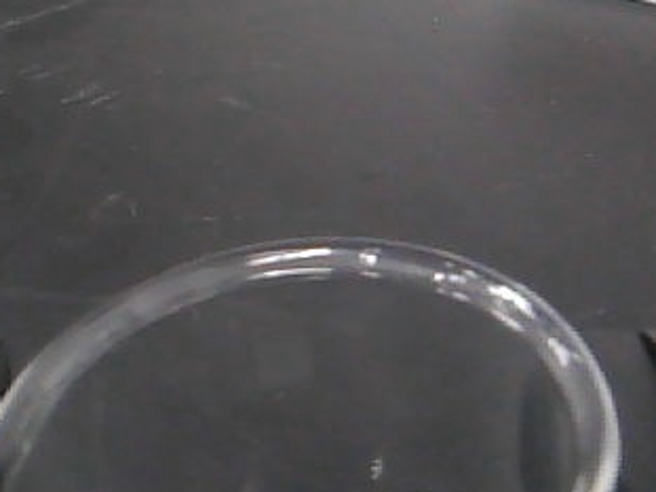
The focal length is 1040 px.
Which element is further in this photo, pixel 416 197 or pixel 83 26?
pixel 83 26

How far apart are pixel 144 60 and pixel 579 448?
334 mm

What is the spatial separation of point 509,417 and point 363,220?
166mm

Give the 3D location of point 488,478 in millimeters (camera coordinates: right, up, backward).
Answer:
(19, -27, -126)

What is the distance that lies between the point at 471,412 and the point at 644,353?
2.5 centimetres

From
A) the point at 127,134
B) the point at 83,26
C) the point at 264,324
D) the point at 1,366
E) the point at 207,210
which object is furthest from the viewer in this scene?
the point at 83,26

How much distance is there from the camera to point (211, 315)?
0.418 feet

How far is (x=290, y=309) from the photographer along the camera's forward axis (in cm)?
13.2

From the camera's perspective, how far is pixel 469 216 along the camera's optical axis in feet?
0.925

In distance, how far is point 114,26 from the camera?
0.445 m

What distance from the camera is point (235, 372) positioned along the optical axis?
0.424 feet

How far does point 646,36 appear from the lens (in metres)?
0.368

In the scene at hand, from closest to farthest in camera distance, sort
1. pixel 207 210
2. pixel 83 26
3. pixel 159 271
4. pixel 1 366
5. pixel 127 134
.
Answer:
pixel 1 366, pixel 159 271, pixel 207 210, pixel 127 134, pixel 83 26

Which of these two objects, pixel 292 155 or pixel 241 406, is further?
pixel 292 155

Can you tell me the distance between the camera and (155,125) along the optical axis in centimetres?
35.2

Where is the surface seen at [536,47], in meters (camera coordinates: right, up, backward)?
(0.075, 0.071, -0.373)

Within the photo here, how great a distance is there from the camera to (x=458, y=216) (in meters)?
0.282

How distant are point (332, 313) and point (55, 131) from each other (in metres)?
0.246

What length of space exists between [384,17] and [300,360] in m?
0.305

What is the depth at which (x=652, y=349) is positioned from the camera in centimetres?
10.9

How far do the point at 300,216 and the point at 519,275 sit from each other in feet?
0.214

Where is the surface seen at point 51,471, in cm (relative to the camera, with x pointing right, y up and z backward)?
(-2.8, -2.3, -10.8)

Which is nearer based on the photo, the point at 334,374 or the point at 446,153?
the point at 334,374
